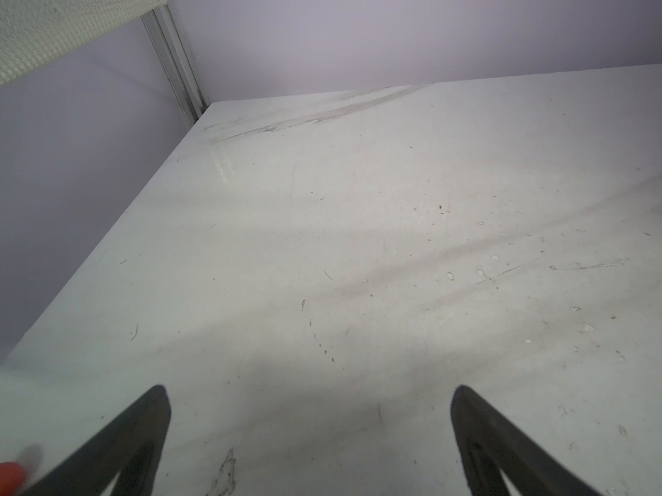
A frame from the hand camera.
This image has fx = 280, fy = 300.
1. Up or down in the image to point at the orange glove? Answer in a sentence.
The gripper, to aim squarely at the orange glove, must move in the image down.
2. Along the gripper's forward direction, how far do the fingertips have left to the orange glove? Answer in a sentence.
The forward offset of the orange glove from the gripper's fingertips along the gripper's axis is 0.013 m.
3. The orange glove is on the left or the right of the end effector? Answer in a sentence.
The orange glove lies to the gripper's left.
